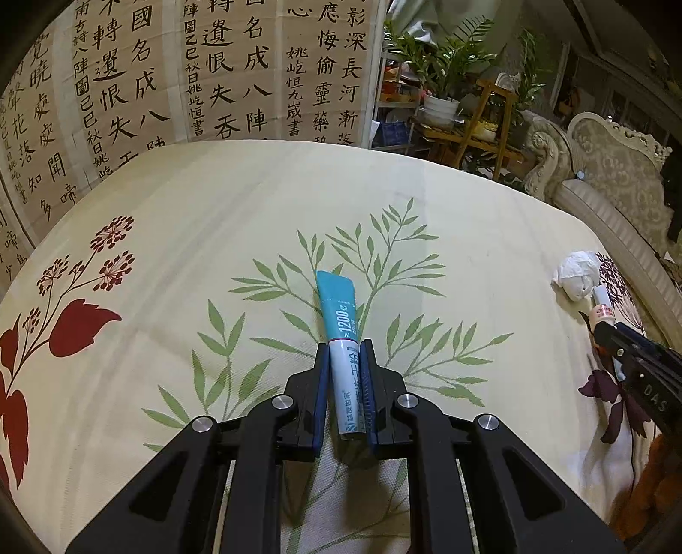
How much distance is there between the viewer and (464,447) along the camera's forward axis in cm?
5.8

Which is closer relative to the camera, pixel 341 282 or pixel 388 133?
pixel 341 282

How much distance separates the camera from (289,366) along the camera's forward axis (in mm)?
123

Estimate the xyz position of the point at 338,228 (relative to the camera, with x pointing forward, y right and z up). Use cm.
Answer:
(19.8, -0.2, 3.7)

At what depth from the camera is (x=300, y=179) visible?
0.247m

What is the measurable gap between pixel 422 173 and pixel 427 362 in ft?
0.763

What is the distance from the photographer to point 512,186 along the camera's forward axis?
1.142 meters

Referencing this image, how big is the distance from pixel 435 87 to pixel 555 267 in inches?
42.96

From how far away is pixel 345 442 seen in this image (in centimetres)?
10.0

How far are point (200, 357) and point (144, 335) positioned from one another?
45mm

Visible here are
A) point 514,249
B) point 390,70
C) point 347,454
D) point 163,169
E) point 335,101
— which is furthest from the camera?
point 390,70

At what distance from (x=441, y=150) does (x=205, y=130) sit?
1.011 m

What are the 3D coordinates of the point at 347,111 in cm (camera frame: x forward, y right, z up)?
(78.5, 1.9, 57.7)

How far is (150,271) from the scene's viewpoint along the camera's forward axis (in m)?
0.155

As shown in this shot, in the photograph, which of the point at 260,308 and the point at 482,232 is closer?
the point at 260,308

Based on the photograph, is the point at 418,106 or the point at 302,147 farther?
the point at 418,106

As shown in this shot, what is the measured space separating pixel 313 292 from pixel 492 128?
1.194 metres

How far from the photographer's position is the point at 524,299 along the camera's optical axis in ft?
0.541

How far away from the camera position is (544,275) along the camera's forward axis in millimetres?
186

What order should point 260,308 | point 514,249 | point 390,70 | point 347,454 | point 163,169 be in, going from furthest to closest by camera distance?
point 390,70 → point 163,169 → point 514,249 → point 260,308 → point 347,454

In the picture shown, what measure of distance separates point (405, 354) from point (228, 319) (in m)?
0.099

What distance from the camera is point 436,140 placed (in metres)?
1.119

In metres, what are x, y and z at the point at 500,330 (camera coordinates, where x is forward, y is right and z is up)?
(0.146, 0.103, -0.034)
